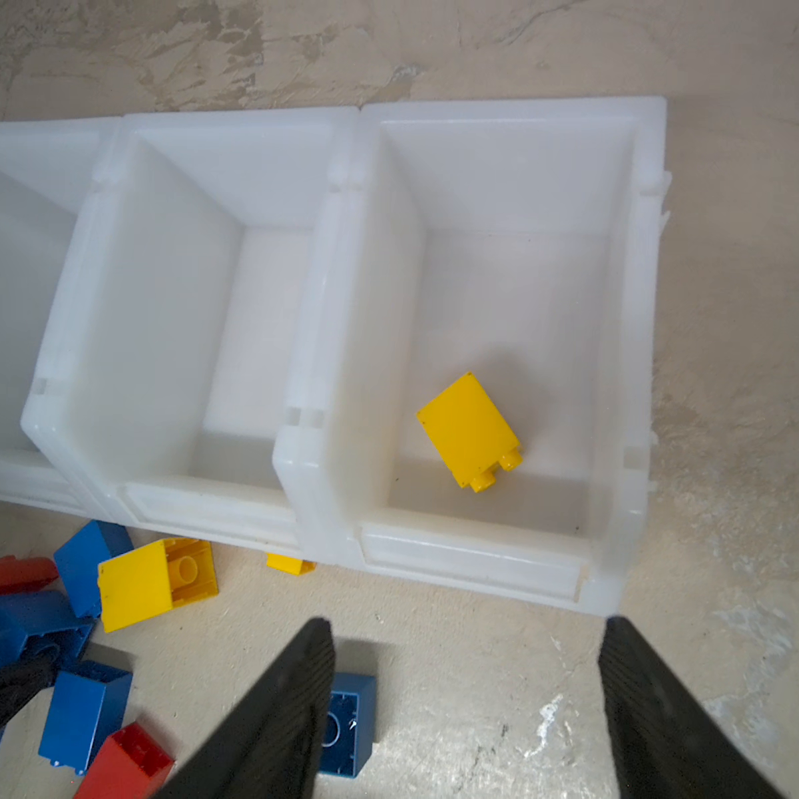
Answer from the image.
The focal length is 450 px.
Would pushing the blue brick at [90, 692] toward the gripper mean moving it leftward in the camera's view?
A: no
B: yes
A: no
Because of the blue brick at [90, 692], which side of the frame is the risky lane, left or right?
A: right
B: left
B: left
